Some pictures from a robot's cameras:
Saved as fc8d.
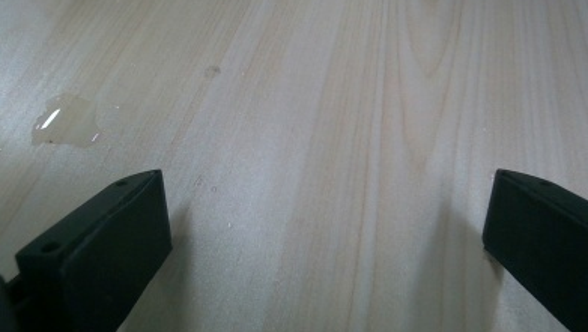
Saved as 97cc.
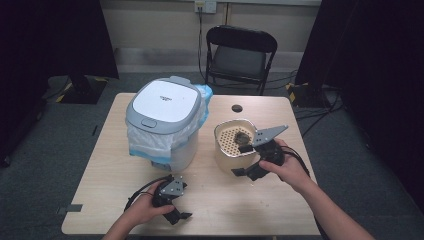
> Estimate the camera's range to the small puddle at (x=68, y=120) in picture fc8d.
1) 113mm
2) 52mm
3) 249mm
1)
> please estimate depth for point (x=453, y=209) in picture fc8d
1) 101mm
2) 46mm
1)
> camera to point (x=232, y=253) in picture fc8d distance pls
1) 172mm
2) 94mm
2)
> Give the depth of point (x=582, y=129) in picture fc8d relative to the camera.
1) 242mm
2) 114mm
2)
